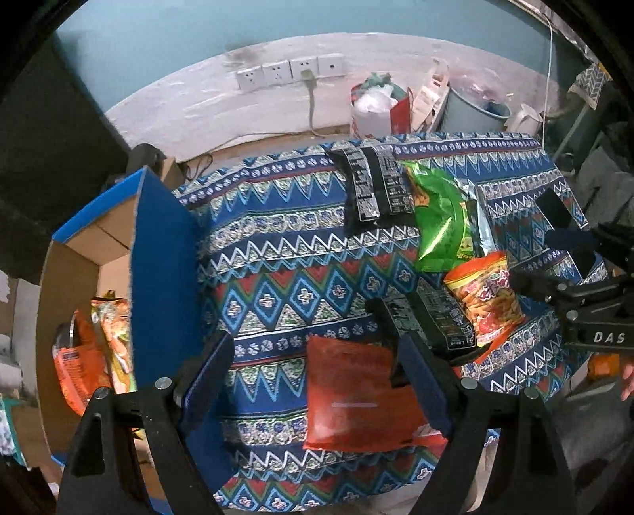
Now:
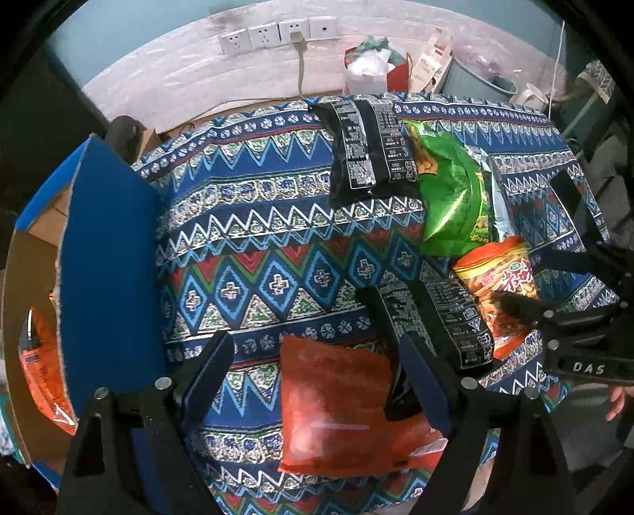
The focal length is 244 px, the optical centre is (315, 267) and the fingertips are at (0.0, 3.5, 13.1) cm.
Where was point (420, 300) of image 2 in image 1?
[415, 306]
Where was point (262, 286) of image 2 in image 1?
[292, 297]
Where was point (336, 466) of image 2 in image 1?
[352, 444]
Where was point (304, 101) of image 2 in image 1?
[321, 146]
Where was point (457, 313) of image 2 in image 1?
[444, 313]
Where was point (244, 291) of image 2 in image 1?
[278, 301]
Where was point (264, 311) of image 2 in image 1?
[293, 317]
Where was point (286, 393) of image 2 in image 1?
[311, 382]
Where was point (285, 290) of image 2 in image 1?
[310, 301]
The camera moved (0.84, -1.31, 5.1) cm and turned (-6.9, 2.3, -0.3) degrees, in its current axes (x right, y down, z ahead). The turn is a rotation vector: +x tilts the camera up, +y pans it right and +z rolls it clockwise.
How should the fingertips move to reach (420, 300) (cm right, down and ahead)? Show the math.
Match in image 1: (415, 306)
Lens distortion: small
With the camera's turn undone = (415, 306) rotated by (6.9, -2.3, 0.3) degrees = (403, 276)
Parallax in y = 276 - 300 = -24 px
Pixels from centre = 276 - 267 = 9 px
Depth = (focal length * move down - pixels from centre * move ahead) / parallax = (244 * (-1.31) - 9 * 5.1) / (-24) = (-319.64 - 45.9) / (-24) = -365.54 / (-24) = 15.2 cm
Right of the camera: about 7.0 cm
Down from the camera: about 2.3 cm
Offset = (right, down, depth) - fingertips = (7.0, 2.3, 15.2) - (0.0, 3.5, 13.1) = (7.0, -1.2, 2.1) cm
If I closed now, would that point be between the fingertips? no
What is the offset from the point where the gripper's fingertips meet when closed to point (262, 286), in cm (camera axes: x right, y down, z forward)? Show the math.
Match in image 1: (292, 297)
Lens distortion: small
With the camera's turn undone = (292, 297) rotated by (6.9, -2.3, 0.3) degrees = (282, 267)
Parallax in x = 282 - 262 = 20 px
Pixels from centre = 282 - 315 = -33 px
Depth = (focal length * move right - pixels from centre * move ahead) / parallax = (244 * 0.84 - (-33) * 5.1) / 20 = (204.96 - (-168.3)) / 20 = 373.26 / 20 = 18.7 cm
Right of the camera: about -4.2 cm
Down from the camera: about 1.5 cm
Offset = (right, down, depth) - fingertips = (-4.2, 1.5, 18.7) - (0.0, 3.5, 13.1) = (-4.2, -2.0, 5.6) cm
If I closed now, would that point be between the fingertips? no
